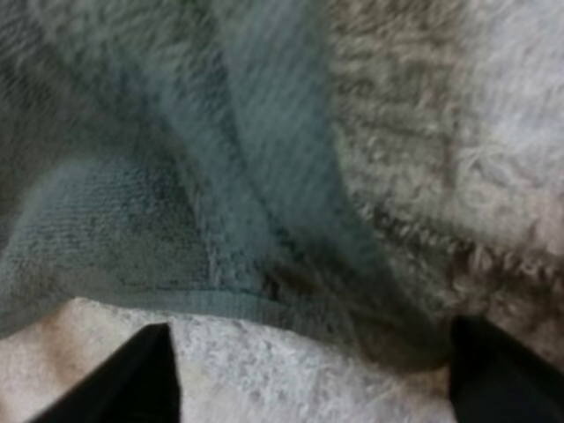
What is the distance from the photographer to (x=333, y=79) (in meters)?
0.110

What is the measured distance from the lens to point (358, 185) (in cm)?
11.7

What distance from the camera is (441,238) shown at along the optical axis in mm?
109

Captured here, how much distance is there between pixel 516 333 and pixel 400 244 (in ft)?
0.093

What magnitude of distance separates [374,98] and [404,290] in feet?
0.135

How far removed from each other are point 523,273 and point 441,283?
0.016 metres

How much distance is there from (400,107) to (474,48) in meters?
0.017

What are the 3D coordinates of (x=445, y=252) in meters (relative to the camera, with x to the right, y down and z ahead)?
(0.032, 0.007, 0.110)

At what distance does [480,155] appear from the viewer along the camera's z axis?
0.101 metres

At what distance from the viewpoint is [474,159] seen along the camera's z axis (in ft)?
0.333

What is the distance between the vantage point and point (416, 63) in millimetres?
103

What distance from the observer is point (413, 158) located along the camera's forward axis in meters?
0.108

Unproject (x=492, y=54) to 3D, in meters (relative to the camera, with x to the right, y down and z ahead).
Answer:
(0.036, -0.029, 0.095)

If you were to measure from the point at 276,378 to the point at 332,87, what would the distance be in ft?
0.265

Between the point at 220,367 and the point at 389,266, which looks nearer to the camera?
the point at 389,266

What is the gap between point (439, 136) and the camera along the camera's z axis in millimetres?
104

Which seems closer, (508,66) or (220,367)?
(508,66)

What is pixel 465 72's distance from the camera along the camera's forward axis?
0.323 ft

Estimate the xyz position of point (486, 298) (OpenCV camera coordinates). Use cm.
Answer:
(3.9, 1.6, 10.7)

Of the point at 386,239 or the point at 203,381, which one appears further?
the point at 203,381
